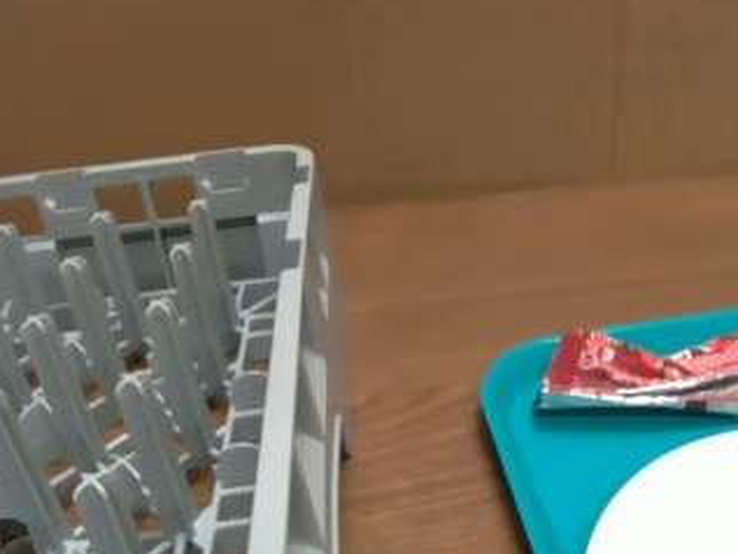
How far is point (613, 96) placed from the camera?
0.580m

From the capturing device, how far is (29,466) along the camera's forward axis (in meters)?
0.285

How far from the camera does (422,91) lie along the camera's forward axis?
1.901ft

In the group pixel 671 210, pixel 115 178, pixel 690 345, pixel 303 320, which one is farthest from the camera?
pixel 671 210

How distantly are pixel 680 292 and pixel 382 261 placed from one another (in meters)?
0.199

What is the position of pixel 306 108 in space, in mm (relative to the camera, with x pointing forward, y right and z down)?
(587, -48, -129)

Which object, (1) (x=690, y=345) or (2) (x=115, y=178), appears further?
(2) (x=115, y=178)

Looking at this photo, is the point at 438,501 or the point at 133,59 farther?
the point at 133,59

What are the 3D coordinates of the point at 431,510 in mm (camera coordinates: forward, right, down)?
(325, 27, 102)

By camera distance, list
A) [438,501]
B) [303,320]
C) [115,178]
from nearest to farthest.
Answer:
[303,320], [438,501], [115,178]

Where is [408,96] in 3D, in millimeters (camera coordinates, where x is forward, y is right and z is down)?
(582, 31, -138)

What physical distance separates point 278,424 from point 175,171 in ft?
0.894

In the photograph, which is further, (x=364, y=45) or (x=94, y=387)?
(x=364, y=45)

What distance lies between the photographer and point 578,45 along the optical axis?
1.839 feet

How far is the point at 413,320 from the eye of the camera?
0.465m

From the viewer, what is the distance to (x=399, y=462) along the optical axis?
13.97 inches

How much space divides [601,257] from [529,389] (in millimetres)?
161

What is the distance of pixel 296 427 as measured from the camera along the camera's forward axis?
0.739 ft

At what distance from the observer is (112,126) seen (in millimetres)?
606

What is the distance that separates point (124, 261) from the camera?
1.411 ft

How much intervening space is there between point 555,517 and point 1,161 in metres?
0.530

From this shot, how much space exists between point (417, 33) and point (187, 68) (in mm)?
175
